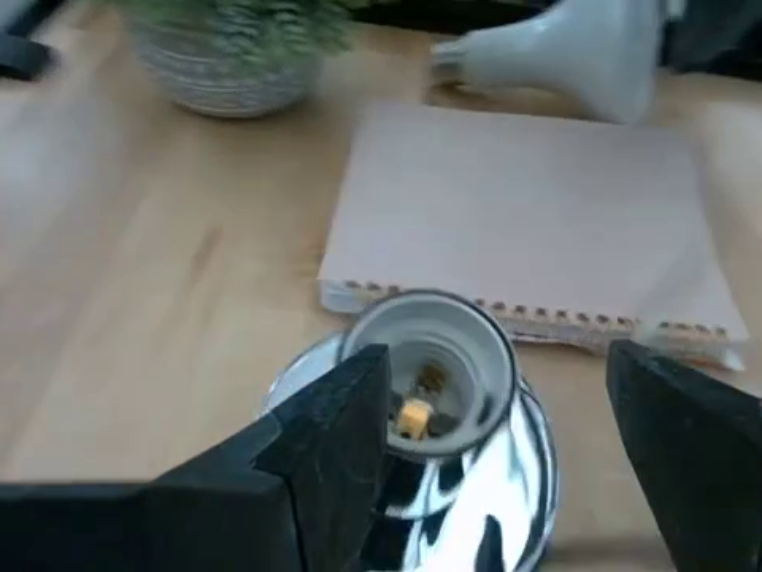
Q: If a gradient fades the image to black at its bottom edge, which of the lightbulb or the spiral notepad would be dimmed more?
A: the spiral notepad
Q: A puck slides from the lightbulb horizontally toward the left border of the image. Will it go over the image's central vertical line?
A: yes
